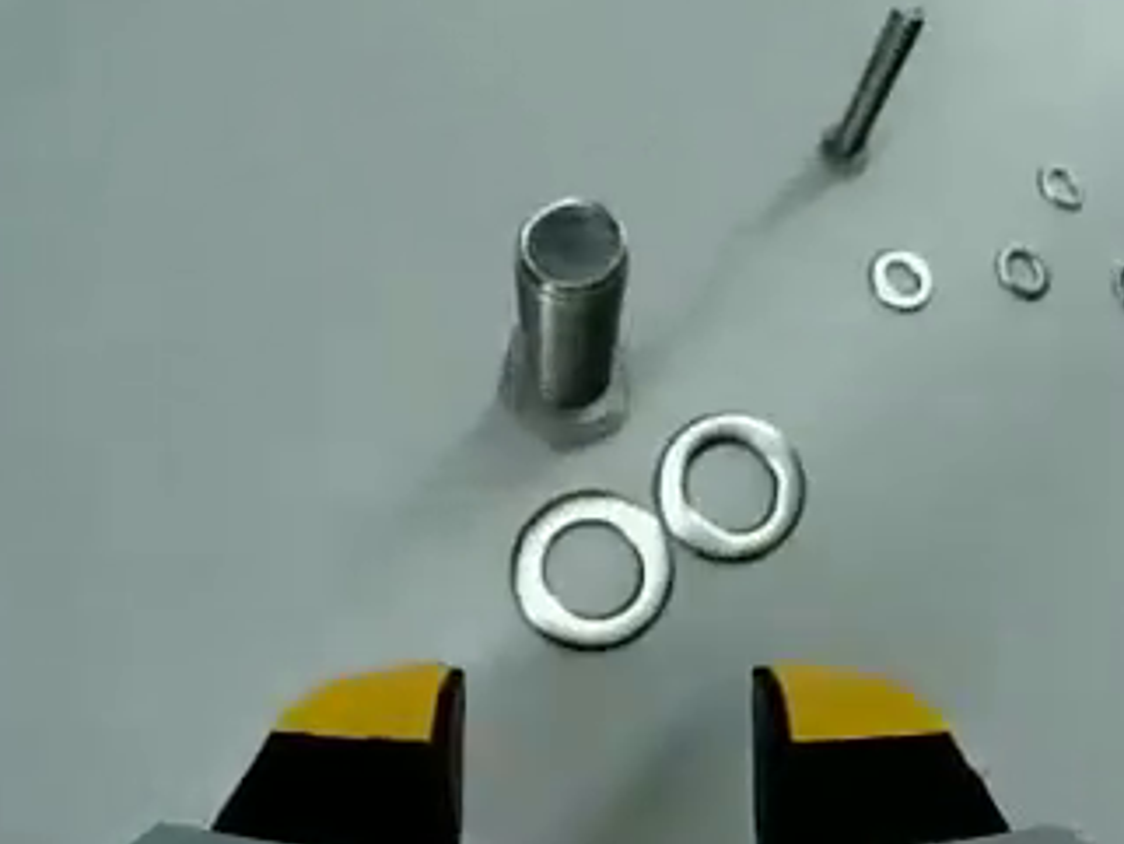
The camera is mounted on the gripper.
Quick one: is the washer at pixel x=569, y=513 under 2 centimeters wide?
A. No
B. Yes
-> A.
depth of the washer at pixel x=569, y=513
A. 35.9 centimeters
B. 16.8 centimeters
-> B.
